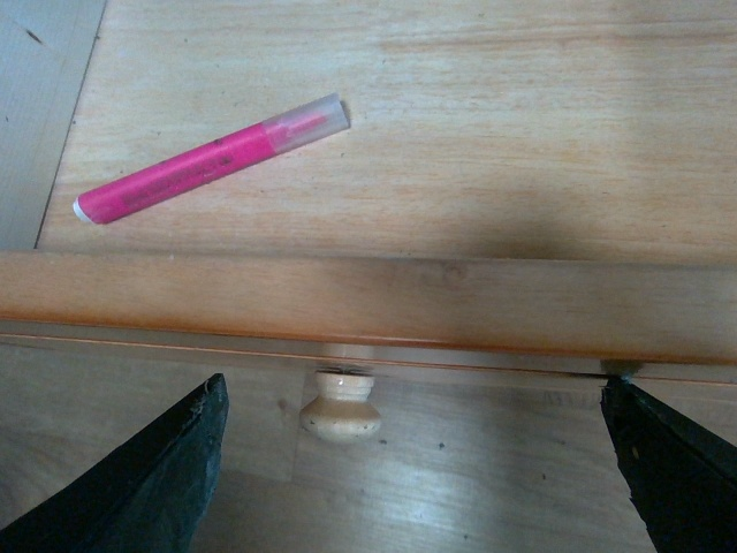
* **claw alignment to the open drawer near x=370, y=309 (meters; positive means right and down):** (-0.008, -0.028)
